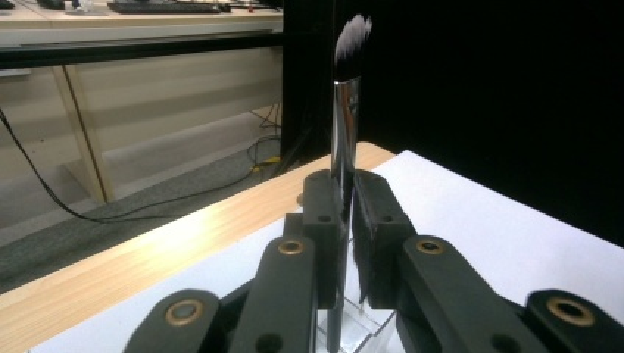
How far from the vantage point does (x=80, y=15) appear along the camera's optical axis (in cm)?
105.2

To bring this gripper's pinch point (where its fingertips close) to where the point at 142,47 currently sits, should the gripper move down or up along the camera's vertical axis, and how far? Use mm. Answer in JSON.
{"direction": "up", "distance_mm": 351}

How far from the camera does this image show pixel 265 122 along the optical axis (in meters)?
2.159

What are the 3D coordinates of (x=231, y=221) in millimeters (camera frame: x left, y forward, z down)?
(112, 442, 62)

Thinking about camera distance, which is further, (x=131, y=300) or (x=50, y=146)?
(x=50, y=146)

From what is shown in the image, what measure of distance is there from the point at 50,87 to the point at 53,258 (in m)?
0.604

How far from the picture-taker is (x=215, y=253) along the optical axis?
363 mm

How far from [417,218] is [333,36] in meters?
1.088

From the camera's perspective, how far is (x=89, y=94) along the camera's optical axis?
1.146m

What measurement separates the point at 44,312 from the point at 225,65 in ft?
4.567

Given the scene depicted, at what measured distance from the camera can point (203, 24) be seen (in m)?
1.290

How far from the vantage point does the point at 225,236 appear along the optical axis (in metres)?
0.417

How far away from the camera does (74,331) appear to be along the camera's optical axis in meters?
0.274

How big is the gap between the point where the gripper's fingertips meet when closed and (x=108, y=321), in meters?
0.285

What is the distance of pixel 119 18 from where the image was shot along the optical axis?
3.578 feet

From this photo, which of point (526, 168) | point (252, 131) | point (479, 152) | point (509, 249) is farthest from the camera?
point (252, 131)

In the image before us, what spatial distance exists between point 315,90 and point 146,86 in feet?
2.296

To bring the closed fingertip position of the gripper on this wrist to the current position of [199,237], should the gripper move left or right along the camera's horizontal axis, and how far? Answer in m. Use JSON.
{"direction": "left", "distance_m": 0.155}

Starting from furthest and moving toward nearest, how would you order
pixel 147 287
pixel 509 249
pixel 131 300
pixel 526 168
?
pixel 526 168 > pixel 509 249 > pixel 147 287 > pixel 131 300

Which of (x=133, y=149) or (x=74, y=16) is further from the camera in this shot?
(x=133, y=149)

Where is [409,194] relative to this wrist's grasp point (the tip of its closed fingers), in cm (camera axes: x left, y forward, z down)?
(-14.5, 39.3, 2.1)

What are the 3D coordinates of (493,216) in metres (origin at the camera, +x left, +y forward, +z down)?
(-0.274, 0.481, 0.061)

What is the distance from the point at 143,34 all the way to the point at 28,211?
2.878ft

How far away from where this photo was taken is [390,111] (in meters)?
1.298

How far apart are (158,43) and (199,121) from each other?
0.696 m

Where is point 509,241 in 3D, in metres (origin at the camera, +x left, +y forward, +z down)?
(-0.273, 0.438, 0.090)
